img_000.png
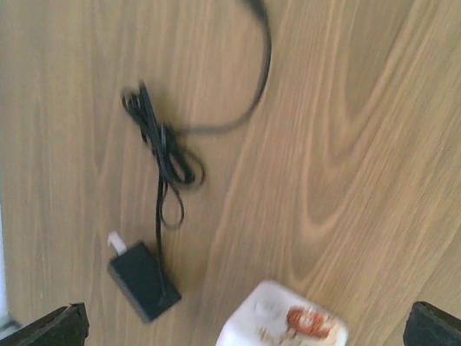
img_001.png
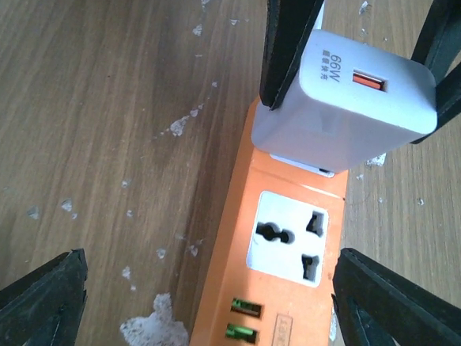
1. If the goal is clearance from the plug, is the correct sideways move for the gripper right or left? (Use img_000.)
right
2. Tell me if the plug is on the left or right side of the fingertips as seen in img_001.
right
